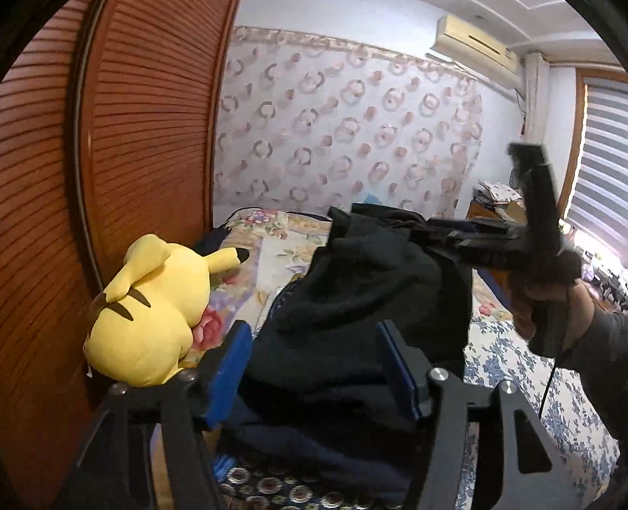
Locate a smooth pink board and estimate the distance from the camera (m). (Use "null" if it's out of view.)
null

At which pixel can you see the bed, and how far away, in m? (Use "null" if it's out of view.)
(517, 356), 0.3 m

